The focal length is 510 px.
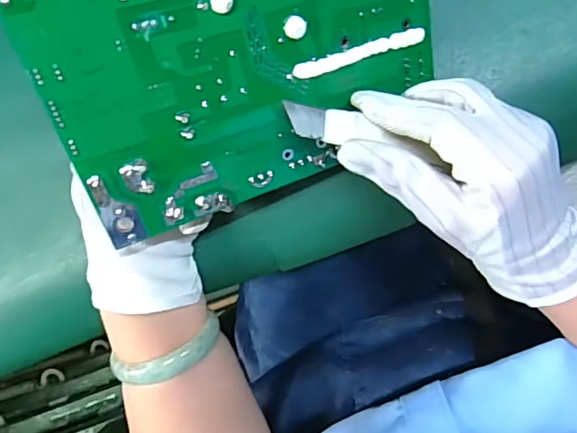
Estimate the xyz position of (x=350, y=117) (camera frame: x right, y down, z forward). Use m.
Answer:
(0.033, -0.053, 0.264)

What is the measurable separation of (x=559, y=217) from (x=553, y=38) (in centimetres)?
13.4

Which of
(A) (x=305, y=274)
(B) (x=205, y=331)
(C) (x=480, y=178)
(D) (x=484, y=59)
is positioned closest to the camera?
(C) (x=480, y=178)

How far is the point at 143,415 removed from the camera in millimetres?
352

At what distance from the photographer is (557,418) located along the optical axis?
0.28 metres

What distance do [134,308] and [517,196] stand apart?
0.23 meters

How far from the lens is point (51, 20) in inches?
8.53

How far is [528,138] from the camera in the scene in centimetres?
23.1

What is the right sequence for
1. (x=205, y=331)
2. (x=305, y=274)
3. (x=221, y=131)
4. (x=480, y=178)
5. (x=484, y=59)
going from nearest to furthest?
1. (x=480, y=178)
2. (x=221, y=131)
3. (x=484, y=59)
4. (x=205, y=331)
5. (x=305, y=274)

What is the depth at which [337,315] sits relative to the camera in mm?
439

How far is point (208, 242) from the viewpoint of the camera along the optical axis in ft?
1.18

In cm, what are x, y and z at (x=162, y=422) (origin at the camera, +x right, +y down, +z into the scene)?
(-7.8, 13.2, 34.8)

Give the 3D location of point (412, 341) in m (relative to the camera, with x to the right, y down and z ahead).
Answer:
(0.104, 0.104, 0.417)

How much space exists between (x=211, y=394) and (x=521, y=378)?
0.666 feet

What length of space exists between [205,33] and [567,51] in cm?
22.8

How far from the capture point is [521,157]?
0.739ft

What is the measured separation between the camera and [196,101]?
25.1cm

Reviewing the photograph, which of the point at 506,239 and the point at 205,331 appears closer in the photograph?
the point at 506,239

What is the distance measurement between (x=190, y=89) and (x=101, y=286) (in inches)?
5.41

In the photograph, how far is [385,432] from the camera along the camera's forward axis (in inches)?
12.24

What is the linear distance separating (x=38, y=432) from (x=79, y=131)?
22.18 inches

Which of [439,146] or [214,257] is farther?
[214,257]

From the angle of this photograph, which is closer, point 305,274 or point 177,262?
point 177,262
